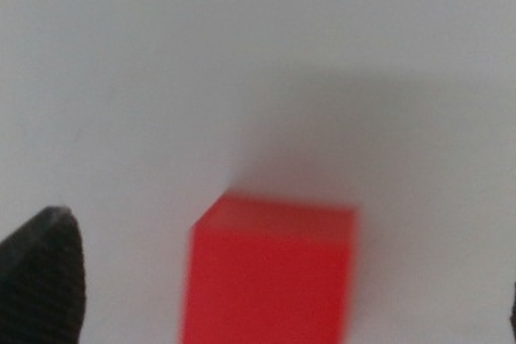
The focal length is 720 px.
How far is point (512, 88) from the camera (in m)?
0.248
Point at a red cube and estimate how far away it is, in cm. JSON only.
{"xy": [271, 246], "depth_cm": 20.2}
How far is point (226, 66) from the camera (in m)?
0.260
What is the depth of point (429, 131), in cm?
25.3
